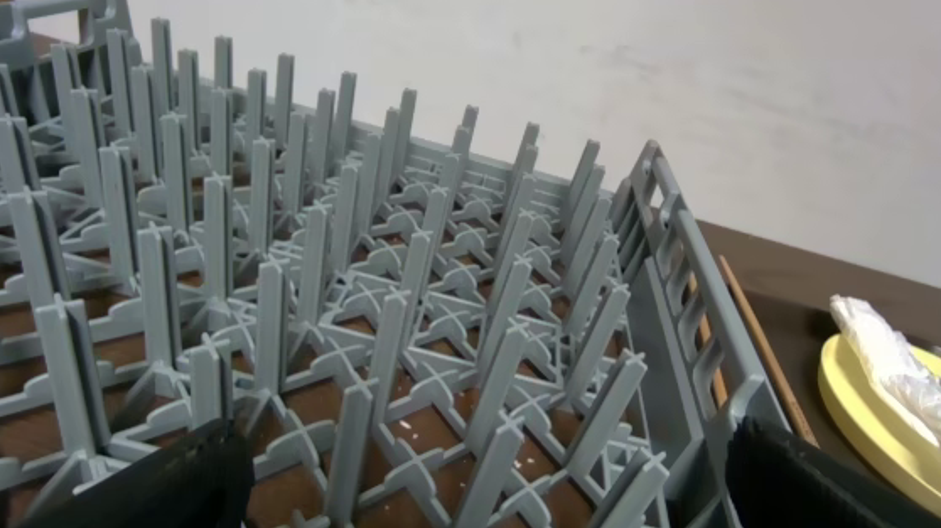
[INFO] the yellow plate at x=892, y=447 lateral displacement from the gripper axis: right by 267 millimeters
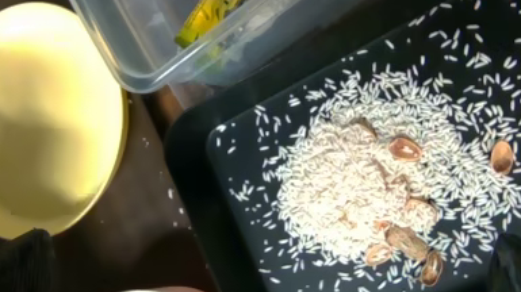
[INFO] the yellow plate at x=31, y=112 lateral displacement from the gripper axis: left by 194 millimeters
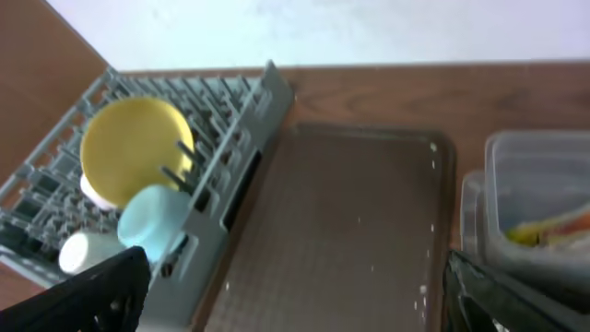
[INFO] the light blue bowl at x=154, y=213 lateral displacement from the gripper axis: left by 197 millimeters
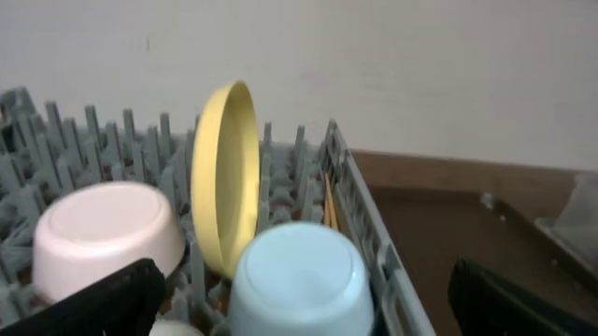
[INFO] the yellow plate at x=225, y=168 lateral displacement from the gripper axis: left by 82 millimeters
